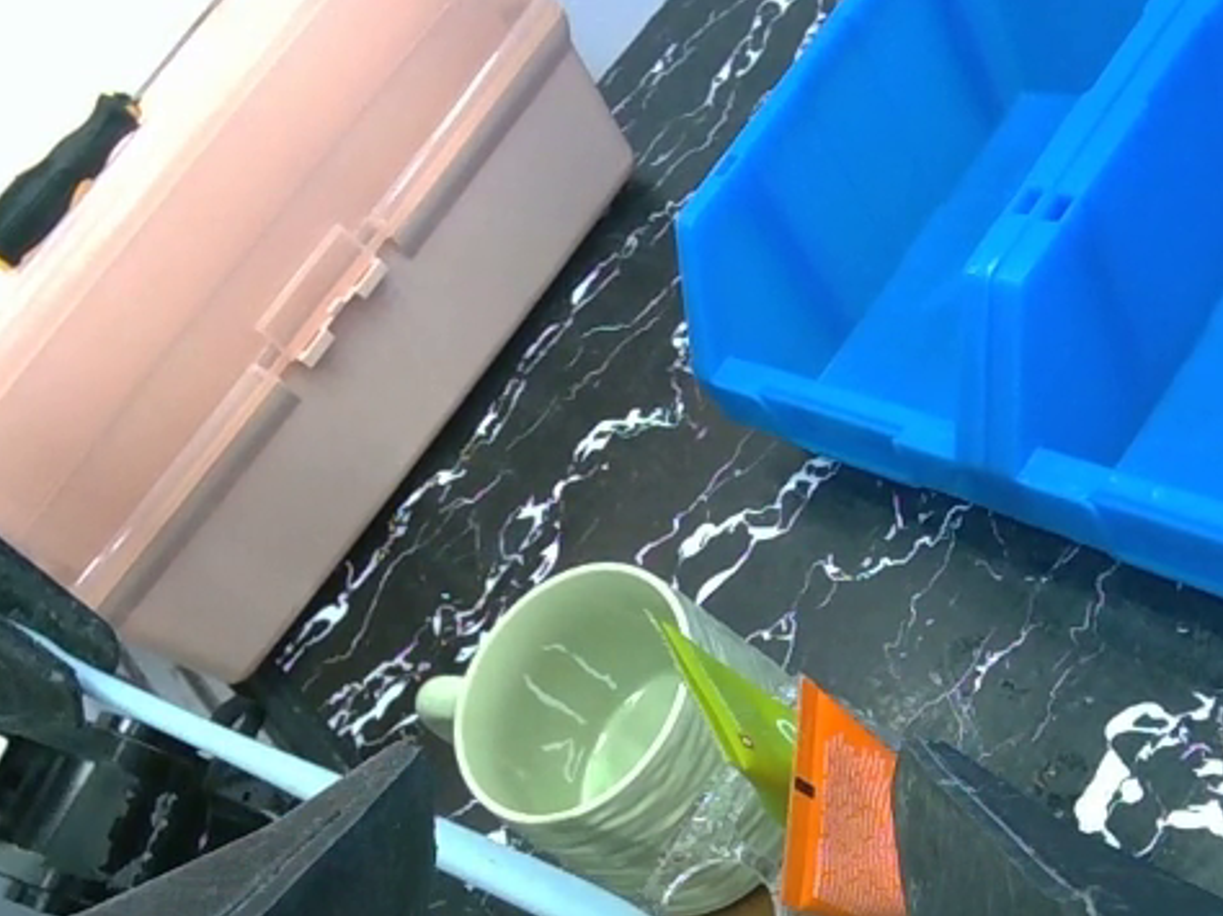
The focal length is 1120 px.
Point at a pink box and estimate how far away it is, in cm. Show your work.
Position in the image: (181, 419)
Opposite edges: (119, 153), (456, 405)
Apparent size = sqrt((456 - 119)^2 + (405 - 153)^2) = 421 px
Real size ≈ 20.6 cm
Distance from the camera = focal length * real size / apparent size = 1120 * 20.6 / 421 = 54.8 cm
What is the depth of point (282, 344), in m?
0.56
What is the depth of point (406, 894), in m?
0.13
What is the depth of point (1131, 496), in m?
0.35
